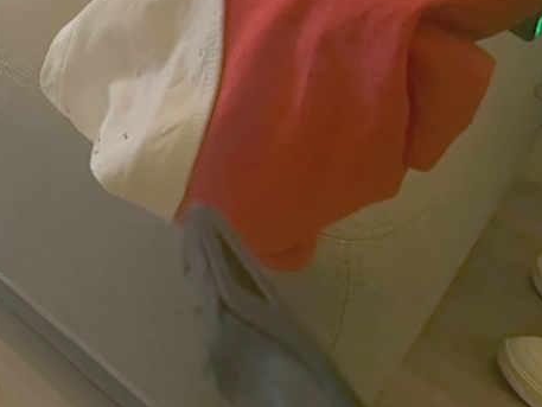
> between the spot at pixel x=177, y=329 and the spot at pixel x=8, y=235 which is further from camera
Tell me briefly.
Farther: the spot at pixel x=8, y=235
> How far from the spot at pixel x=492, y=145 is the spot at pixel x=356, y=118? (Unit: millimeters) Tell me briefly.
They're about 507 millimetres apart.
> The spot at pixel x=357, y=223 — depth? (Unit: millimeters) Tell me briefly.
About 450 millimetres from the camera.
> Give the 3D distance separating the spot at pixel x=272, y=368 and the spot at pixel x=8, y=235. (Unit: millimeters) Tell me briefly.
Around 529 millimetres.
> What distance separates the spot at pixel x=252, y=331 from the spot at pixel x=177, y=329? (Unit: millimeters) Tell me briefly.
Around 402 millimetres.
